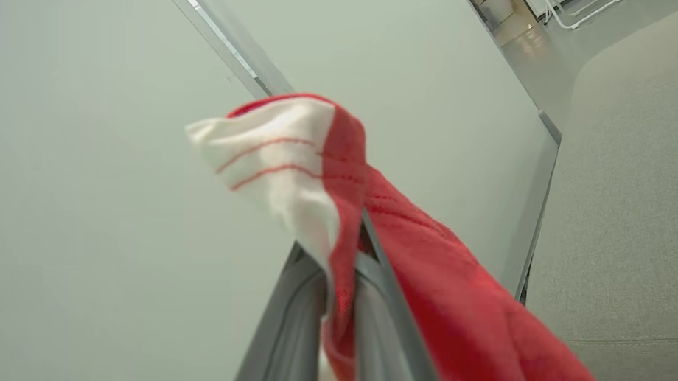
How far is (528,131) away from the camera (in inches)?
47.68

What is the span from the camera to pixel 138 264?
45.9cm

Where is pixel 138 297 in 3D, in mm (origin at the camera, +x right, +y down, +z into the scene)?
(-254, 136, 447)

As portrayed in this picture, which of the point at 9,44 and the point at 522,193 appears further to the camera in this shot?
the point at 522,193

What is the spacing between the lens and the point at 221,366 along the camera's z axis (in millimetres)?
482

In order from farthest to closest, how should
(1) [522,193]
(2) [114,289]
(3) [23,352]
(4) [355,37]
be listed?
(1) [522,193] → (4) [355,37] → (2) [114,289] → (3) [23,352]

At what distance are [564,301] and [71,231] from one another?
651 millimetres

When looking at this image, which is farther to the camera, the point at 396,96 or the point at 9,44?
the point at 396,96

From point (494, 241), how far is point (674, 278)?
507 millimetres

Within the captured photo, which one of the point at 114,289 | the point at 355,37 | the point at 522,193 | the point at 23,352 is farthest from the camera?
the point at 522,193

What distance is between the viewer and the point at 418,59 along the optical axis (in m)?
0.99

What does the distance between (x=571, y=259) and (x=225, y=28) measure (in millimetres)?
693

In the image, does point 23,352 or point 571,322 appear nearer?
point 23,352

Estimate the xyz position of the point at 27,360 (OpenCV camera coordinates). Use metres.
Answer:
(-0.334, 0.183, 0.363)

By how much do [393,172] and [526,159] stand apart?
592mm

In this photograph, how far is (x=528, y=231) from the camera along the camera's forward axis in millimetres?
1021

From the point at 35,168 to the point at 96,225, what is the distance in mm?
103

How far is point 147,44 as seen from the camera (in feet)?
1.86

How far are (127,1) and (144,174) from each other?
308 mm

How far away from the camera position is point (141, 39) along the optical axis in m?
0.56

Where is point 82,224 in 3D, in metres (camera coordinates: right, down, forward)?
(-0.319, 0.043, 0.434)

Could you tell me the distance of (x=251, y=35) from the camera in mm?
682

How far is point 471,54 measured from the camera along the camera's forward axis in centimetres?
116.7
